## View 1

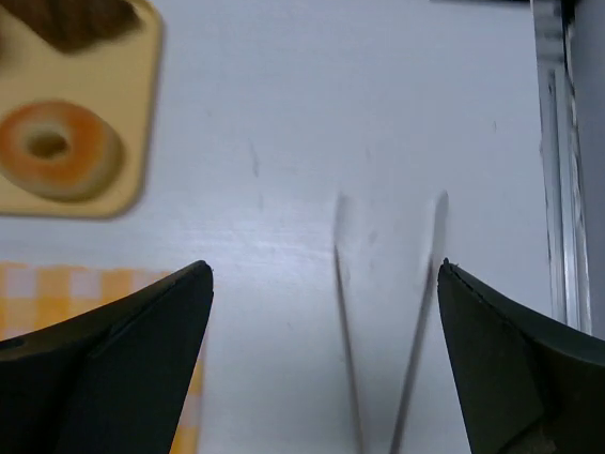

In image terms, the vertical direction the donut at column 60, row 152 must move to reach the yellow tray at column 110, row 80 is up.
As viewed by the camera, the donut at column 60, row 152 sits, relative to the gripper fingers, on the left.
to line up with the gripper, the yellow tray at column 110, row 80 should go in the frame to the right.
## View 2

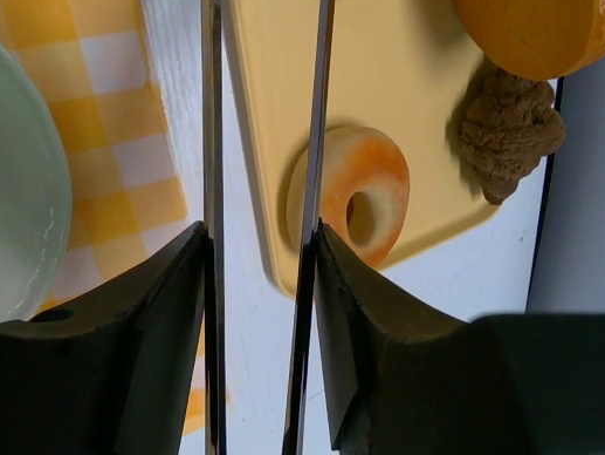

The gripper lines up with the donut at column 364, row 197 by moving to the right.
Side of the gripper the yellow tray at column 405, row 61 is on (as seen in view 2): right
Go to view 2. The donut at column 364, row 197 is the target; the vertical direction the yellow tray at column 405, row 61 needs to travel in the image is down.
